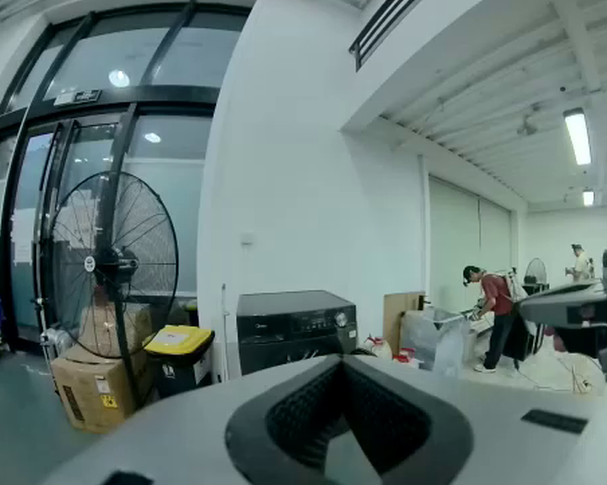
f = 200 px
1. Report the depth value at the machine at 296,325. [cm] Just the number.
90.1
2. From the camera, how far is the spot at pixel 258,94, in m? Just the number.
1.701
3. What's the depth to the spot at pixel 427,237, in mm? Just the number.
2138
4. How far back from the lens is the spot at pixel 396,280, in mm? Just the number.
1988
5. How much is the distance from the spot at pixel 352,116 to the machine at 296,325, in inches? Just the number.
71.7
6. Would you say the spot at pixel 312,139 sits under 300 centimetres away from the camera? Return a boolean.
True
